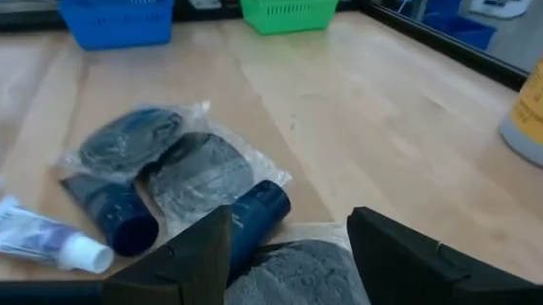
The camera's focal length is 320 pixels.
hey, is the dark blue squeeze tube near (108, 201) to the right of the gripper right now?
(1) No (2) Yes
1
For a robot that picked up the dark blue squeeze tube near (108, 201), which way would it carry it to reach the white tube near (10, 230), left or right in the frame?
(1) right (2) left
2
